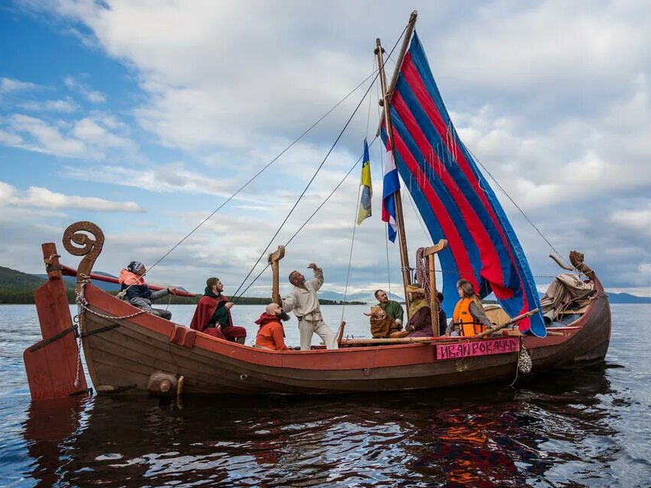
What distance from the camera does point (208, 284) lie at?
10968 mm

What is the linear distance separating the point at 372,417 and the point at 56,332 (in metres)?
6.48

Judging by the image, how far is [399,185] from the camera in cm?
1472

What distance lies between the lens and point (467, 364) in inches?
443

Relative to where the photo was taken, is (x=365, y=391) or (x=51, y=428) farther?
(x=365, y=391)

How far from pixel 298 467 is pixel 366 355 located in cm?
403

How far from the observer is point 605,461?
698cm

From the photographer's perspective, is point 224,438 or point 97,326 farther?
point 97,326

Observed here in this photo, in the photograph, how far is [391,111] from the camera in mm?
15196

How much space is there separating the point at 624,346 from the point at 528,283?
19.0 meters

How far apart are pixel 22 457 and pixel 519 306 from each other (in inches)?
446

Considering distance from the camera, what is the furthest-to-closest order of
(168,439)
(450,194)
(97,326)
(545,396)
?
(450,194) → (545,396) → (97,326) → (168,439)

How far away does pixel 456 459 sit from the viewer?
6.95 metres

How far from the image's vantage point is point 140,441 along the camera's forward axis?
7981 mm

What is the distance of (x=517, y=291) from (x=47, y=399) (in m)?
11.4

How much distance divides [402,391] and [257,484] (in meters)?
5.59

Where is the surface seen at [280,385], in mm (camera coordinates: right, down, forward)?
(-951, 3030, 10378)

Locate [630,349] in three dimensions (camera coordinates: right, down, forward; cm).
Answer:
(1622, 560, 2480)

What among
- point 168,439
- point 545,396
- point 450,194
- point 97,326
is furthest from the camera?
point 450,194

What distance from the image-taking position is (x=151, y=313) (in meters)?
9.93

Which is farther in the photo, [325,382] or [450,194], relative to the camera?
[450,194]

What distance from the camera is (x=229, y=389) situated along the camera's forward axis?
10242 millimetres

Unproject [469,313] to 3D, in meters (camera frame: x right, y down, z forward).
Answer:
(3.47, 1.67, 11.47)
